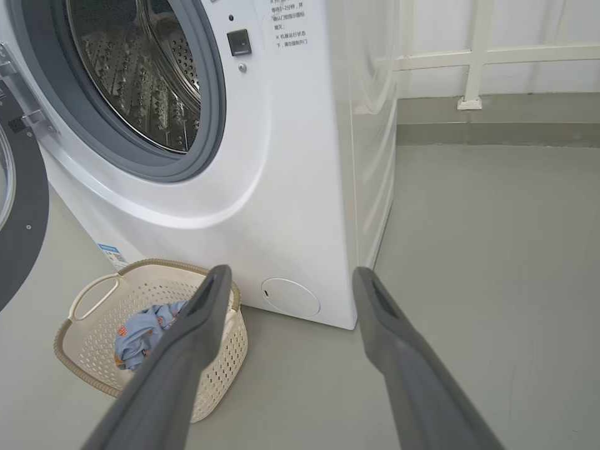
What's the camera's distance to the point at (17, 134)? Roughly is fine. Say it as you would aloud.
forty-four centimetres
How far is the point at (65, 60) from where the picture was taken? Roughly is fine. Say it as you would aloud.
forty-three centimetres
I want to know how far the point at (175, 109) is from the camera. Roughly is fine. Say it as you would aloud.
fifty-eight centimetres
What distance separates the point at (324, 386) from the camera? Roughly is fine. Say it as you would aloud.
forty-seven centimetres
What depth does the camera see the point at (304, 261) at? Roughly is fine. Say it as you would aloud.
forty-four centimetres
What distance separates the point at (32, 369) from the camera? Roughly is fine. Say it as you would aloud.
fifty-seven centimetres
